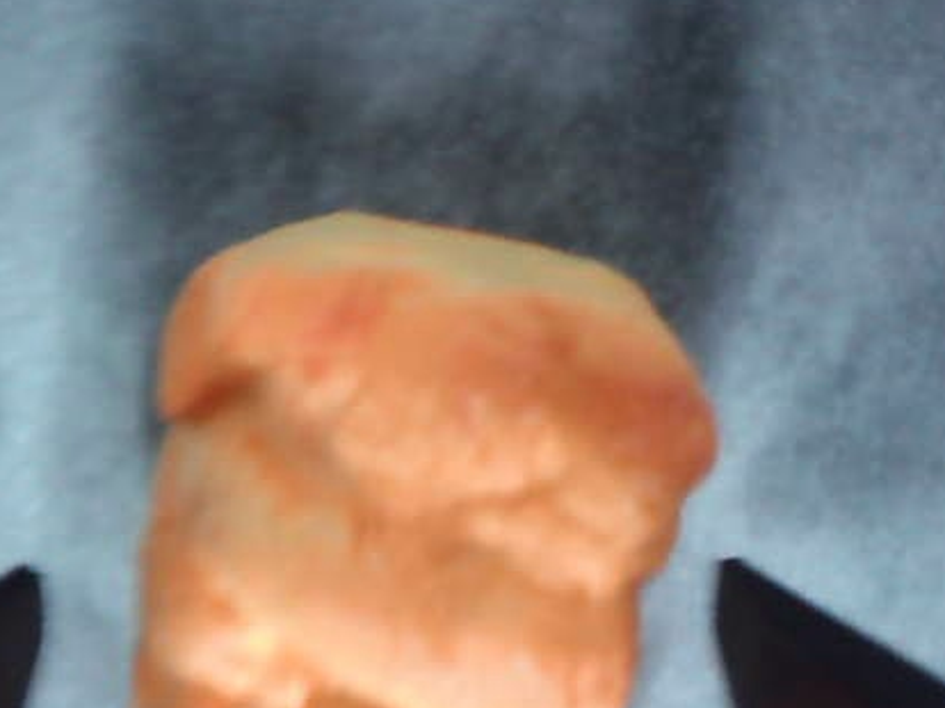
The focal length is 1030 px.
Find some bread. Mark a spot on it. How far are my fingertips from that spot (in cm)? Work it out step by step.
Where the fingertips would meet: at (384, 595), depth: about 12.3 cm
Bread: at (416, 581), depth: about 9.0 cm
Ahead = object depth - fingertip depth = 9.0 - 12.3 = -3.3 cm
Right of the fingertips: about 0.3 cm
Down from the fingertips: about -0.9 cm
Distance = sqrt(ahead^2 + right^2 + down^2) = sqrt((-3.3)^2 + 0.3^2 + (-0.9)^2) = 3.4 cm
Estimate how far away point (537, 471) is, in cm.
8.9
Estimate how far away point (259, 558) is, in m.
0.091
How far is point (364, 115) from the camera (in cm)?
12.4
